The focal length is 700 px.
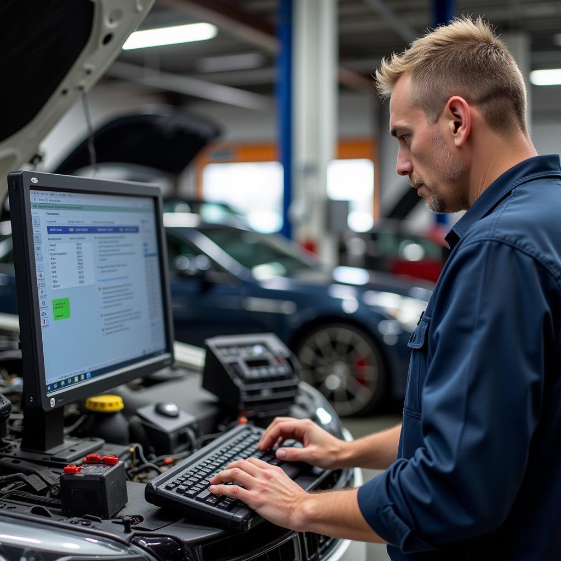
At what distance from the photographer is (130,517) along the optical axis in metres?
1.21

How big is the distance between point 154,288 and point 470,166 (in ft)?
2.99

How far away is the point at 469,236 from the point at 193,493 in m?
0.65

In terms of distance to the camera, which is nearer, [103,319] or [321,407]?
[103,319]

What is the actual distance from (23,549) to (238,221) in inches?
251

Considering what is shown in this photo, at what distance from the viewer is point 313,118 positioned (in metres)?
7.93

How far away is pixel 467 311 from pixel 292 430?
71cm

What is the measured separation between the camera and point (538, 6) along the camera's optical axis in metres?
10.8

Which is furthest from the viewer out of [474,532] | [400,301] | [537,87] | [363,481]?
[537,87]

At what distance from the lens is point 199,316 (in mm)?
5031

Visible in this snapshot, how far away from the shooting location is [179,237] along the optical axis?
5.26 metres

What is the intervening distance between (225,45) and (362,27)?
2.58m

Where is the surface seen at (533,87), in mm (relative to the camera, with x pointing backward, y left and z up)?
(-15180, -5496, 4189)

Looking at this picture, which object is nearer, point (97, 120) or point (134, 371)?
point (134, 371)

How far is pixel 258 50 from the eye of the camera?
13242 mm

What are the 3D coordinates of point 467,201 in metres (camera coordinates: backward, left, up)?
(-1.22, -0.33, 0.14)

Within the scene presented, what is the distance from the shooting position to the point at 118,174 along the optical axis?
1438cm

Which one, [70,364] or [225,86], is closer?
[70,364]

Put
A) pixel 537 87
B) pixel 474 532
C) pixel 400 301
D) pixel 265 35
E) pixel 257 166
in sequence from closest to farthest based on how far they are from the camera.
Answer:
pixel 474 532
pixel 400 301
pixel 265 35
pixel 537 87
pixel 257 166

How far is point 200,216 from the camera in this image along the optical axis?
6508 mm

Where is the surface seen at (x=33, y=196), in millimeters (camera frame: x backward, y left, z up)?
(-1332, 470, 159)

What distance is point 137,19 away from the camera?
1.79 metres

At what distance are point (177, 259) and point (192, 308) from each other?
1.41 ft
